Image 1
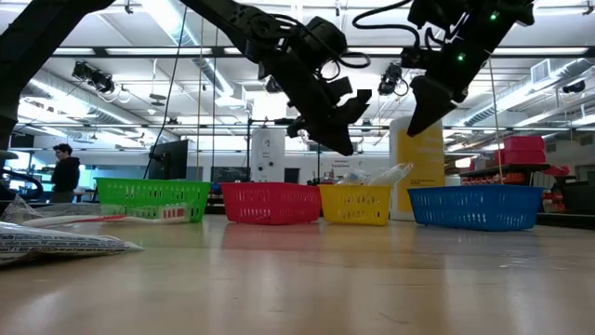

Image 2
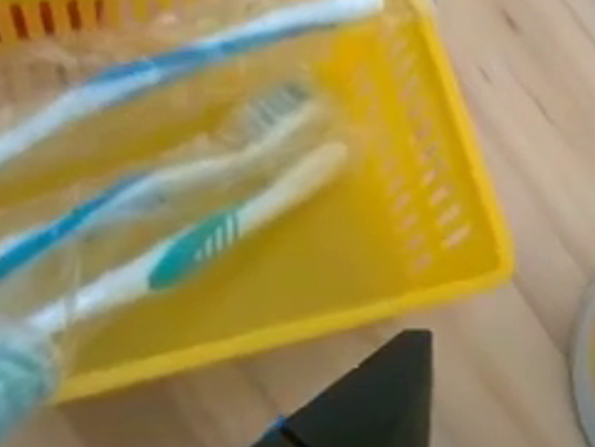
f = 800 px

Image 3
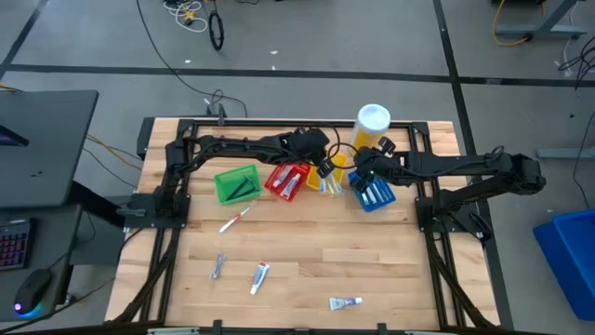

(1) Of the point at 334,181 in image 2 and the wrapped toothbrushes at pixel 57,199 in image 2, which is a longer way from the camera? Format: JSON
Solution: {"estimate": "point at 334,181 in image 2"}
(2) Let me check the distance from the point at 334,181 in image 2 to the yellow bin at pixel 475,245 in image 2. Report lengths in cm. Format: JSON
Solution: {"estimate_cm": 6.4}
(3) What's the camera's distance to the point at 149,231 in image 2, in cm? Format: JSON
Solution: {"estimate_cm": 21.8}
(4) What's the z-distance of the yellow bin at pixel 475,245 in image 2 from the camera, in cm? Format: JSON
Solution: {"estimate_cm": 22.6}
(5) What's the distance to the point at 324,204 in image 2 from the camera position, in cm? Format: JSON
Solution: {"estimate_cm": 27.3}
